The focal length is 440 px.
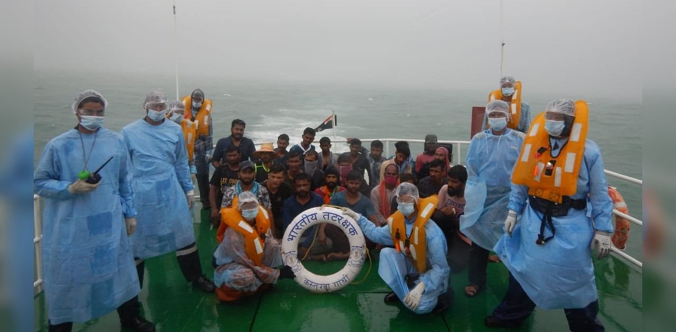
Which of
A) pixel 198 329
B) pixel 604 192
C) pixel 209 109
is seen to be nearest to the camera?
pixel 604 192

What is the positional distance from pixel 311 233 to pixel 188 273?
1.08m

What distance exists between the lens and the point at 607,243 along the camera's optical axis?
2225 millimetres

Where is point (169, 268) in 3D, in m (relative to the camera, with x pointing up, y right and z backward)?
(-0.87, -1.43, -3.75)

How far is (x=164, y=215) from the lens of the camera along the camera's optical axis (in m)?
2.99

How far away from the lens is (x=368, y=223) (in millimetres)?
3170

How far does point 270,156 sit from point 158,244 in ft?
5.32

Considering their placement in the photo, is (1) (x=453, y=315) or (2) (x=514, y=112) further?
(2) (x=514, y=112)

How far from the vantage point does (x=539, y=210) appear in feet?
7.91

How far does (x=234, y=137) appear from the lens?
4867 millimetres

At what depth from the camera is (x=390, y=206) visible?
13.0 ft

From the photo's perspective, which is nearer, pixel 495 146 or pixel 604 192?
pixel 604 192

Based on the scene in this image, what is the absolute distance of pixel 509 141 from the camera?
3.03 m

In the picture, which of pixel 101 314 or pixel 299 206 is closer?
pixel 101 314

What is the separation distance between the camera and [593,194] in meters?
2.28

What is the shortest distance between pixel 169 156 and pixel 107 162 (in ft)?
2.41

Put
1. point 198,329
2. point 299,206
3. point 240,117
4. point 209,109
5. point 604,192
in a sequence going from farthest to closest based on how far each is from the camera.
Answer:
point 240,117
point 209,109
point 299,206
point 198,329
point 604,192

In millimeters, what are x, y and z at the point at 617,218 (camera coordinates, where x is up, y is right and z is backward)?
(-474, 2545, -4020)

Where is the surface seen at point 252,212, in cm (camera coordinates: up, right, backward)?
(-32, -58, -302)

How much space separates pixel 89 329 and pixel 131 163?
1.13m

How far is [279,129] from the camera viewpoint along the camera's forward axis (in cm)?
2117

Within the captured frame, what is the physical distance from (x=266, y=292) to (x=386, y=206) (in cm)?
134

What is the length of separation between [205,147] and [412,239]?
3243mm
